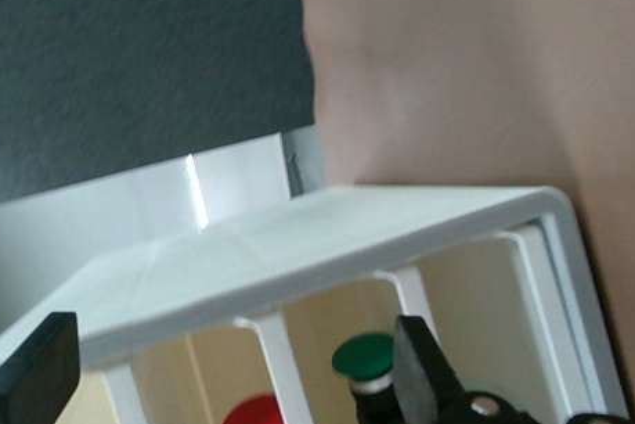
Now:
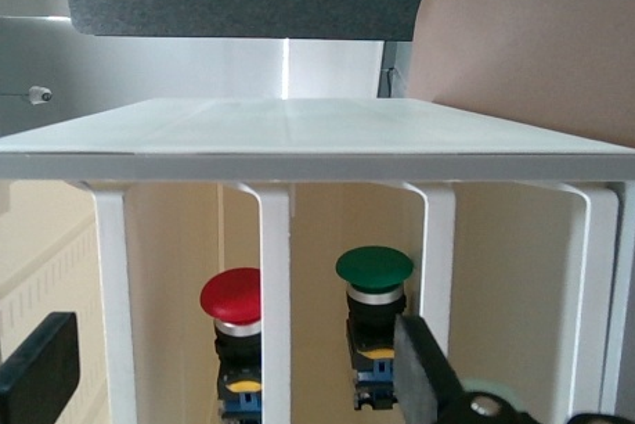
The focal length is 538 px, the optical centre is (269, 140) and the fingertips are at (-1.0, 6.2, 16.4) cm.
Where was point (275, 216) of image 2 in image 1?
[275, 339]
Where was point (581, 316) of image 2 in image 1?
[549, 334]
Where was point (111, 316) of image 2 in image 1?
out of view
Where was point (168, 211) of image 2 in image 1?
[160, 366]
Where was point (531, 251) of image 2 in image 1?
[491, 294]
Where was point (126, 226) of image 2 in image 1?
[140, 396]
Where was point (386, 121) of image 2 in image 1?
[331, 218]
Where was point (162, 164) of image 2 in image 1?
[162, 323]
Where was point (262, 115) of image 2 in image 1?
[217, 246]
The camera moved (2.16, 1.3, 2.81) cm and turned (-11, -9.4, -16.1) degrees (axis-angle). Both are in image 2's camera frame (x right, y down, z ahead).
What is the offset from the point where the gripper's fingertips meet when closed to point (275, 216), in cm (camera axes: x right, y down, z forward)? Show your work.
Same point in image 1: (275, 339)
Lens distortion: small
Corrected for the turn = (275, 339) rotated by (11, 9.4, 16.1) degrees = (321, 236)
Parallax in x = 321 - 275 = 46 px
Pixels from centre = 321 - 269 = 52 px
Depth = (focal length * move right - pixels from centre * move ahead) / parallax = (538 * 2.16 - 52 * 2.81) / 46 = (1162.08 - 146.12) / 46 = 1015.96 / 46 = 22.1 cm
Right of the camera = (x - centre x) * depth / focal length = (275 - 269) * 22.1 / 538 = 0.2 cm
Down from the camera = (y - centre y) * depth / focal length = (216 - 140) * 22.1 / 538 = 3.1 cm
From the fingertips = (right, down, depth) - fingertips = (0.2, 3.1, 22.1) - (-1.0, 6.2, 16.4) = (1.2, -3.1, 5.7) cm
Would closing now pinch that exact spot? no
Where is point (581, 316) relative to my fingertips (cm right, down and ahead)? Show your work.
Same point in image 1: (549, 334)
Lens distortion: small, but the point shifts too little to triangulate reliably
Estimated depth ~ 22.2 cm
Right of the camera ~ 13.0 cm
Down from the camera ~ 7.4 cm
From the fingertips = (right, down, depth) - fingertips = (13.0, 7.4, 22.2) - (-1.0, 6.2, 16.4) = (14.0, 1.2, 5.8) cm
Would closing now pinch that exact spot? no
